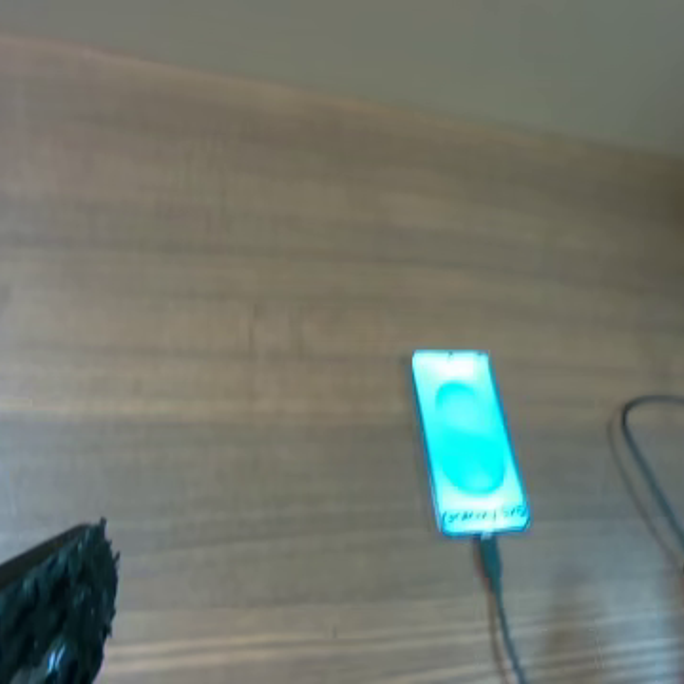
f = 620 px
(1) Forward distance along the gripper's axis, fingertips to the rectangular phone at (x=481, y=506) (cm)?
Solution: 27.2
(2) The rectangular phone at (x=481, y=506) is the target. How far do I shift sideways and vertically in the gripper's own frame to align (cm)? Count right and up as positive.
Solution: [+4.8, -22.5]
